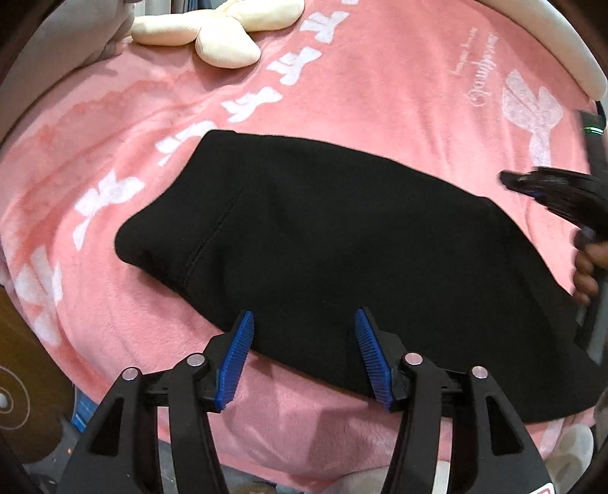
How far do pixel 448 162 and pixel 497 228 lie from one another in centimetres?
18.2

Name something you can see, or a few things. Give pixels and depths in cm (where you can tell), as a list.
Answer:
- pink blanket (341, 75): 35.0 cm
- black pants (323, 247): 15.1 cm
- white cushion (562, 37)
- cream plush toy (216, 31)

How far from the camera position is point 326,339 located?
12.6 centimetres

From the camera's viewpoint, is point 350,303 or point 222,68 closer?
point 350,303

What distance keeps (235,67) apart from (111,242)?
43.7 cm

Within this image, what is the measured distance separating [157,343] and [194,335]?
3.3 centimetres

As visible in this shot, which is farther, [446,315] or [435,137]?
[435,137]

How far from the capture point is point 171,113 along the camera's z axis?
29.3cm

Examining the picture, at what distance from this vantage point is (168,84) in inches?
11.05

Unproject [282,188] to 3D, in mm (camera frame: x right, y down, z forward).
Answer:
(-16, -50, 170)

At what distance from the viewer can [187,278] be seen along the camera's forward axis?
130 millimetres

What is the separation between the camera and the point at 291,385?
5.07 inches

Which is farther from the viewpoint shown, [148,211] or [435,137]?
[435,137]

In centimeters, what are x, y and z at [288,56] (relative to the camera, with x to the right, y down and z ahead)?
(-3.6, -43.1, 37.1)

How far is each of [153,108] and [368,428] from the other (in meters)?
0.48

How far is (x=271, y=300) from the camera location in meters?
0.13

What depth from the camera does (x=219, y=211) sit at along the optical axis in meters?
0.15

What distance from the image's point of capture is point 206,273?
0.437 ft
